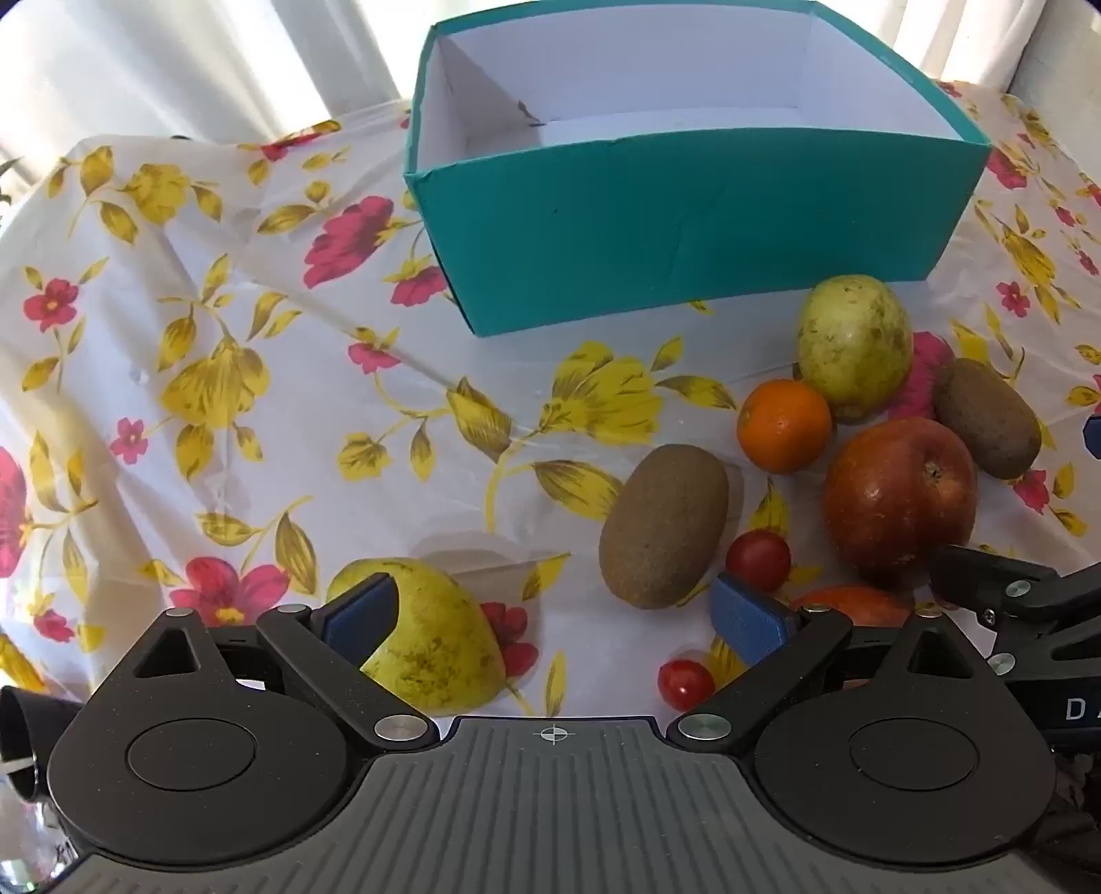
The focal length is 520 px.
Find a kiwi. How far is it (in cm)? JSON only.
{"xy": [664, 525], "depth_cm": 17.9}
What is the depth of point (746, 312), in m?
0.249
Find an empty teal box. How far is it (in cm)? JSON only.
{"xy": [687, 226], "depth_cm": 20.3}
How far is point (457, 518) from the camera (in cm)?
22.8
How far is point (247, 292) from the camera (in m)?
0.273
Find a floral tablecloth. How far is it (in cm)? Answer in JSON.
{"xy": [208, 379], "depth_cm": 26.6}
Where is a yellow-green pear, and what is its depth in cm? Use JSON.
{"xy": [429, 637], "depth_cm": 15.9}
